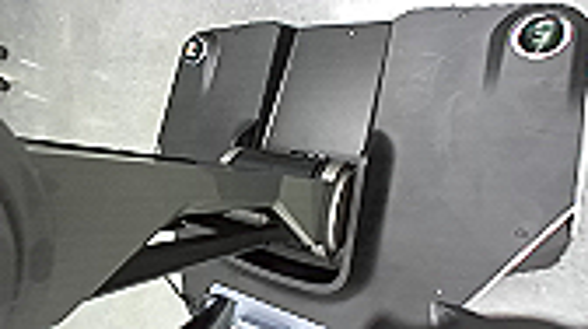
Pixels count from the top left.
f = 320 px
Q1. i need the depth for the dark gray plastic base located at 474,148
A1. 37.8 cm

